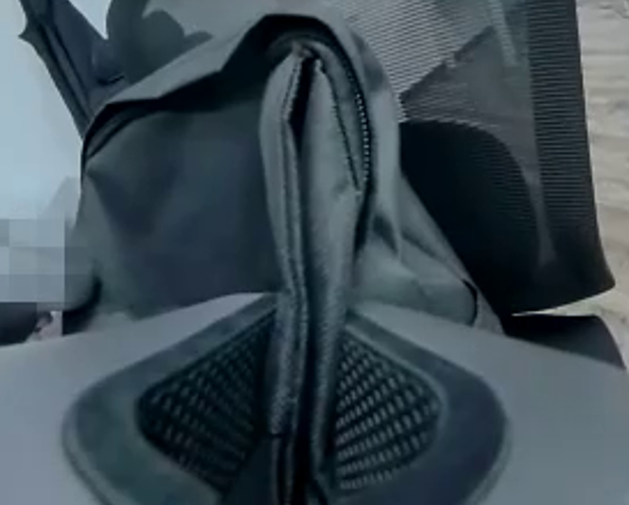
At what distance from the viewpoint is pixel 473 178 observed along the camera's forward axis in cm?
32.3

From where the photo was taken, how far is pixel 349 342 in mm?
103

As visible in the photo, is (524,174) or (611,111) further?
(611,111)

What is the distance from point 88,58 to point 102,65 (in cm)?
5.9

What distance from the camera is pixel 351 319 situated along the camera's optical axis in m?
0.105

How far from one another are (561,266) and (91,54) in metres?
1.465

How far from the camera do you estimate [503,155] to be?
29.8 centimetres

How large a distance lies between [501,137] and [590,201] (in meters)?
0.109

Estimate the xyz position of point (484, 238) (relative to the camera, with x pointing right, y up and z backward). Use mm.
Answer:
(180, 7, -358)

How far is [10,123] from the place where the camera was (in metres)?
1.163

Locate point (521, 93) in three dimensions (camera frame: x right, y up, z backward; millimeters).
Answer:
(187, 128, -259)

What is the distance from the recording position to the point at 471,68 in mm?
262

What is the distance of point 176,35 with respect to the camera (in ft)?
1.078

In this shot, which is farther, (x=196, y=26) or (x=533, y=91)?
(x=196, y=26)

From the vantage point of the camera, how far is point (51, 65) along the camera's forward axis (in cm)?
95.8

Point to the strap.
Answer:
(305, 238)

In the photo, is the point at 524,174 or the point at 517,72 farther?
the point at 524,174

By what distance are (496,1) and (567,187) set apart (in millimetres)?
185
